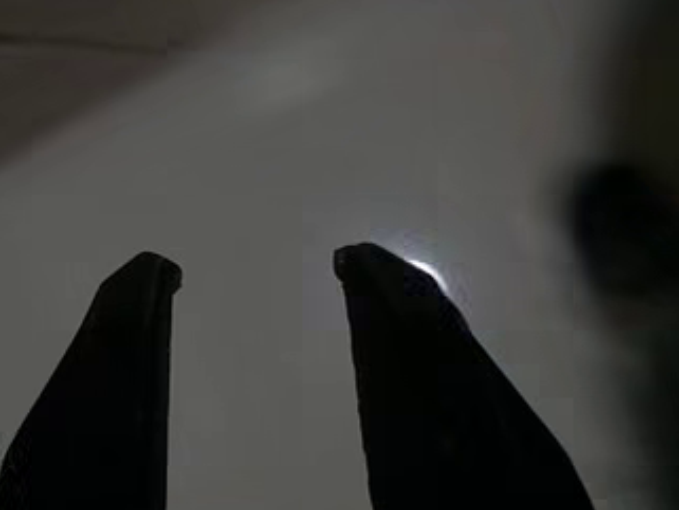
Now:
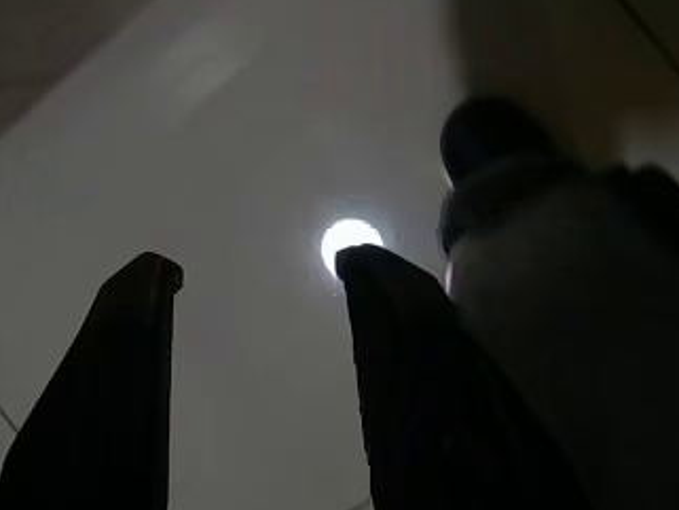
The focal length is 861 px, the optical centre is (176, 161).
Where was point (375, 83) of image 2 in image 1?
[498, 125]
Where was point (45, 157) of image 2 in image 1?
[148, 132]
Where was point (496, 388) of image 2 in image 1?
on the gripper
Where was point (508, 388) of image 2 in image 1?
on the gripper
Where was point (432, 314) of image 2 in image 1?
on the gripper
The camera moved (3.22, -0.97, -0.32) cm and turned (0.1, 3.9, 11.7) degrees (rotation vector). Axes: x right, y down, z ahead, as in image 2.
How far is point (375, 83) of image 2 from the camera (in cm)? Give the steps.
Same point in image 1: (498, 125)
Lens distortion: small
Corrected for the turn = (498, 125) rotated by (-0.1, -3.9, -11.7) degrees = (420, 70)
Disparity in x = 420 - 375 = 45 px
Pixels from centre = 420 - 176 = 244 px
Depth = (focal length * move right - pixels from centre * move ahead) / disparity = (861 * 3.22 - 244 * (-0.32)) / 45 = (2772.42 - (-78.08)) / 45 = 2850.5 / 45 = 63.3 cm
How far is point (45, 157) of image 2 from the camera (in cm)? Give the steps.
Same point in image 1: (148, 132)
Lens distortion: small
Corrected for the turn = (148, 132) rotated by (-0.1, -3.9, -11.7) degrees = (84, 146)
Disparity in x = 84 - 45 = 39 px
Pixels from centre = 84 - 176 = -92 px
Depth = (focal length * move right - pixels from centre * move ahead) / disparity = (861 * 3.22 - (-92) * (-0.32)) / 39 = (2772.42 - 29.44) / 39 = 2742.98 / 39 = 70.3 cm
